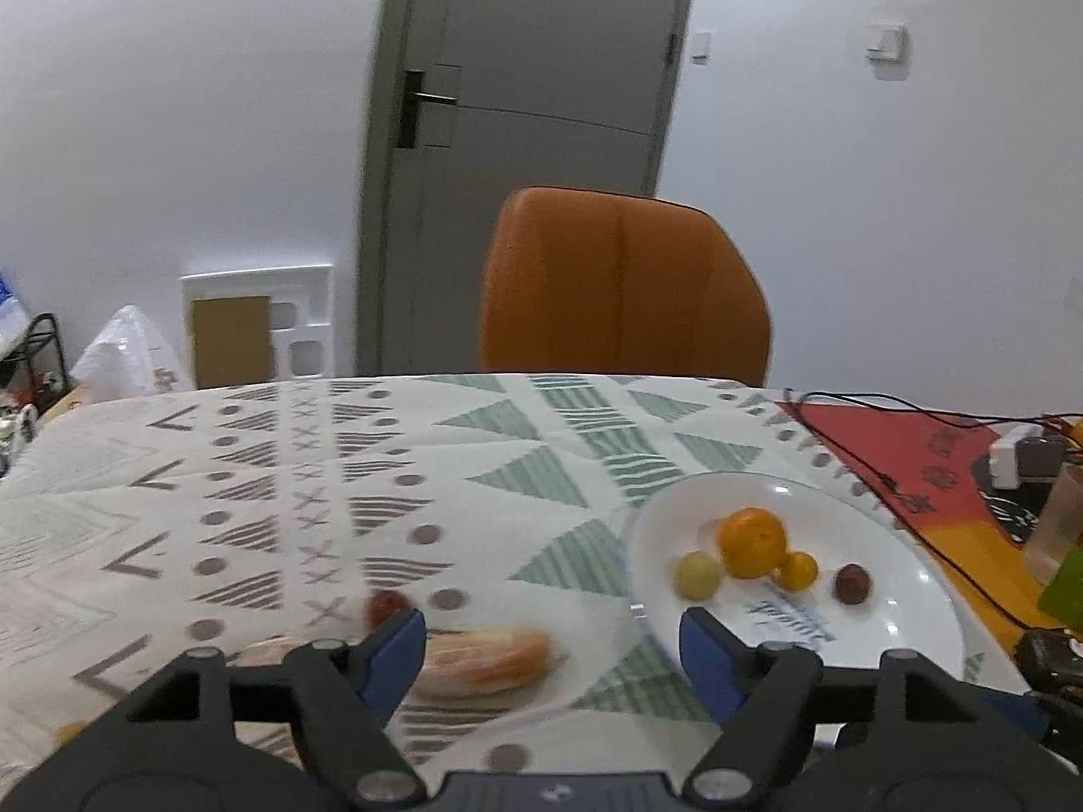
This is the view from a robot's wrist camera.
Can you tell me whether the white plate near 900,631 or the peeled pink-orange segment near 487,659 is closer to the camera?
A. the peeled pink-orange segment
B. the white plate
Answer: A
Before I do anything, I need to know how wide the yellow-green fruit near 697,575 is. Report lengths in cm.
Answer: 2.7 cm
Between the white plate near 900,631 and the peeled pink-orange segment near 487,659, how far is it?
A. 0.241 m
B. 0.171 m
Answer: A
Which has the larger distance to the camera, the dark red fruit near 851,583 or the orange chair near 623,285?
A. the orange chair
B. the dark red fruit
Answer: A
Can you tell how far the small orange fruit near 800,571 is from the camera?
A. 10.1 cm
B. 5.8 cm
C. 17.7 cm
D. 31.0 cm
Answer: D
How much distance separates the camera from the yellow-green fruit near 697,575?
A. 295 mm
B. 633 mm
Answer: A
